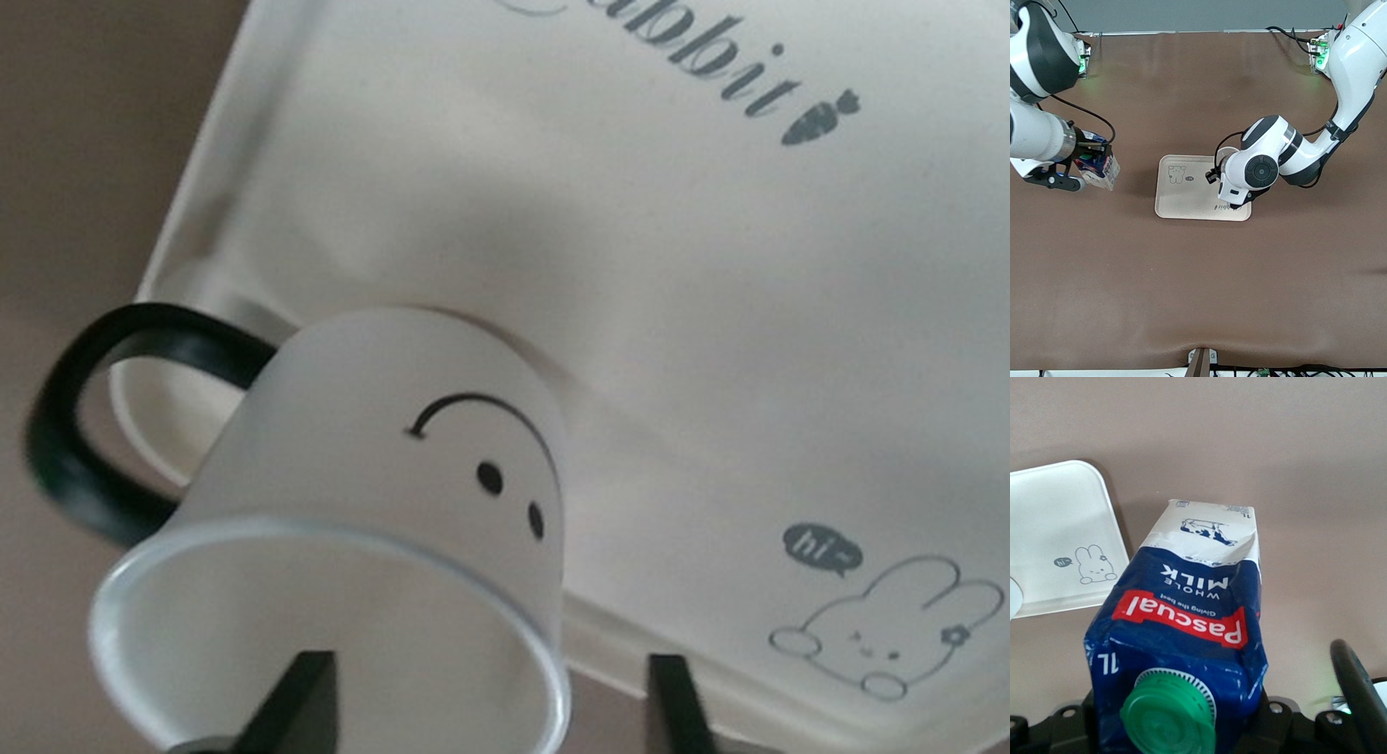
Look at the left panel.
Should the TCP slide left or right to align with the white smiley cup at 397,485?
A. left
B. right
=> A.
